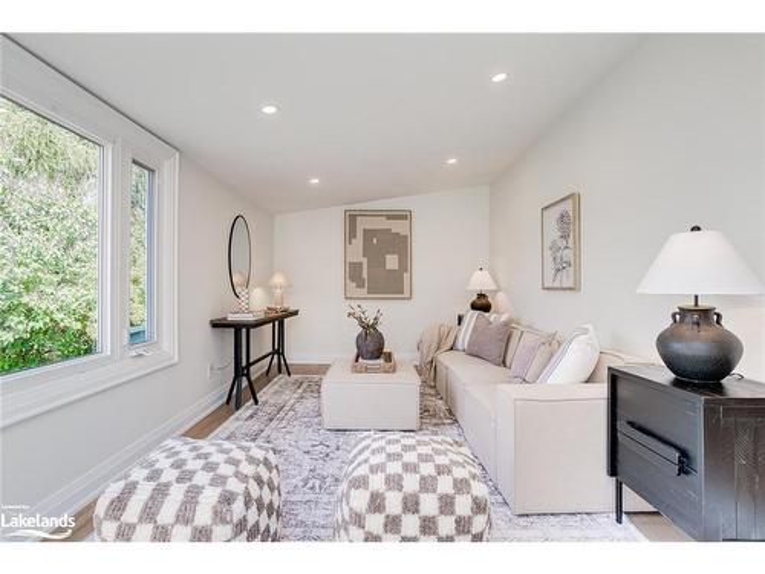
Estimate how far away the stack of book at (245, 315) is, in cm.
363.9
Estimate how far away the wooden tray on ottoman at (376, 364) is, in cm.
317.6
